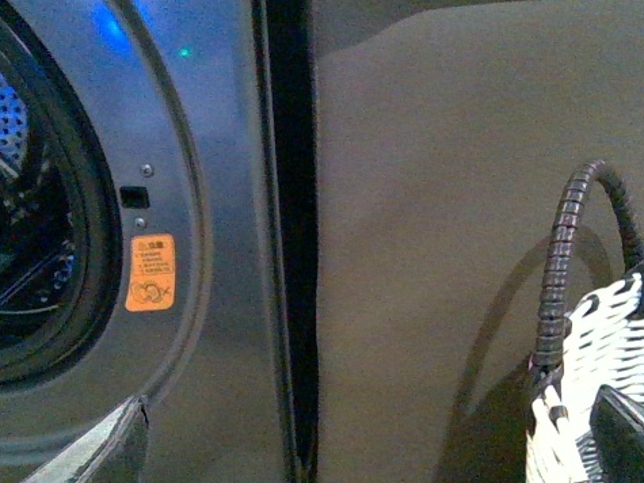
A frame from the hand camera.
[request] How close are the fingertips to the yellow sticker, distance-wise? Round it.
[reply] 0.31 m
